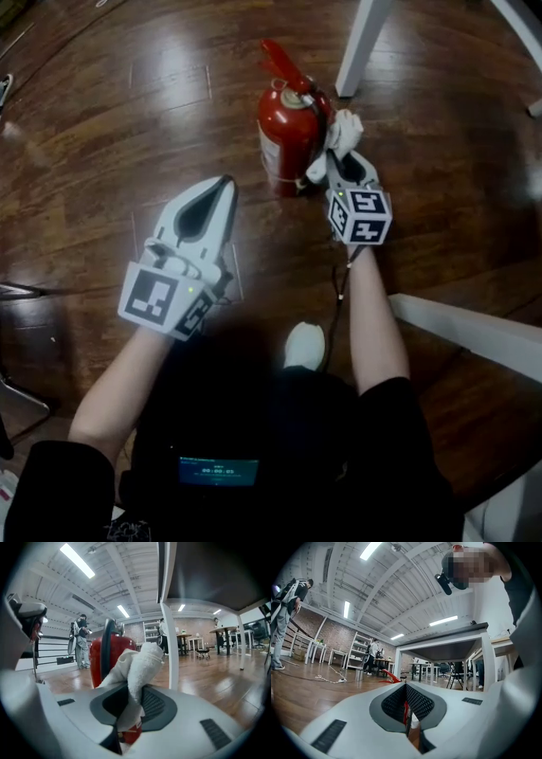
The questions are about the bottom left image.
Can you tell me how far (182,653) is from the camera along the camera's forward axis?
2.163m

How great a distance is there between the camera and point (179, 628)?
12.725ft

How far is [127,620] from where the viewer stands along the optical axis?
180.90 inches

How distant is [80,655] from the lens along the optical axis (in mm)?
1479

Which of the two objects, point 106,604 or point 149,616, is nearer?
point 106,604

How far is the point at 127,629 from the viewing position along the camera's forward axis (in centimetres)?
467.0

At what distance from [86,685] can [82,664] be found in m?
1.255

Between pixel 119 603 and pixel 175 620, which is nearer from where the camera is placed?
pixel 119 603

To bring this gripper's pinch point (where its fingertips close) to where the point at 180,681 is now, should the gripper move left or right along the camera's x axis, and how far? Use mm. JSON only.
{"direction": "right", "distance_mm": 488}

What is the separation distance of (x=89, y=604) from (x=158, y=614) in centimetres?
425.2

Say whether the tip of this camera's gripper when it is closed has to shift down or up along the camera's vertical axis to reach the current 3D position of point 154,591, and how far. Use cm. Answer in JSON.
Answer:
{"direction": "up", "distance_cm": 282.0}

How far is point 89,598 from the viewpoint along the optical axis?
6.777ft

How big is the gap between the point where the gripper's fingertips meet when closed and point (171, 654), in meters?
0.375

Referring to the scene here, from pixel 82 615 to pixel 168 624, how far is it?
2.338 meters

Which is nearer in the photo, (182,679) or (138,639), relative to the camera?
(182,679)

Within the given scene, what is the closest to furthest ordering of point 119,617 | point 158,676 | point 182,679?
point 182,679
point 158,676
point 119,617

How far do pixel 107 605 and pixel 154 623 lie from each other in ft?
9.559

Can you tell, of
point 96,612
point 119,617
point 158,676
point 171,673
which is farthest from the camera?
point 119,617

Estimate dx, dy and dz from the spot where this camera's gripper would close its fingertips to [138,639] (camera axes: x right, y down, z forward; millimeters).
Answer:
(185, -758, 4389)

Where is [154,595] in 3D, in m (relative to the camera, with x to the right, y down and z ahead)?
(0.973, -2.766, 2.640)

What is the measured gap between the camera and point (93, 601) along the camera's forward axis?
7.703 feet

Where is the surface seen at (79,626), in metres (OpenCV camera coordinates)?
(-1.530, -0.639, 1.353)

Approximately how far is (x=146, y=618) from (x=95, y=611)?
135.36 inches

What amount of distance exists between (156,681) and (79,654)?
2.003m

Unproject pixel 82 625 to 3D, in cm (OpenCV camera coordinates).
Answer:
(-144.0, -65.8, 137.5)

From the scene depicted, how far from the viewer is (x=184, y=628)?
3.785 m

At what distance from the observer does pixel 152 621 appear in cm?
430.4
